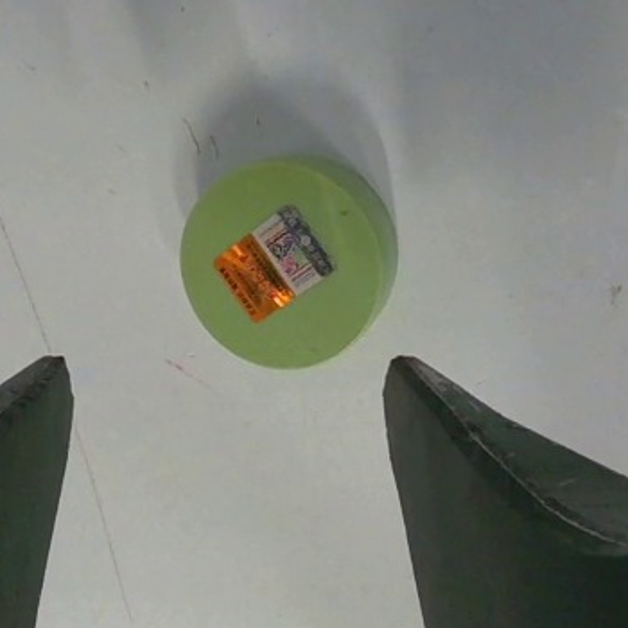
<question>Width of the green cap please.
A) 0.03 metres
B) 0.05 metres</question>
<answer>B</answer>
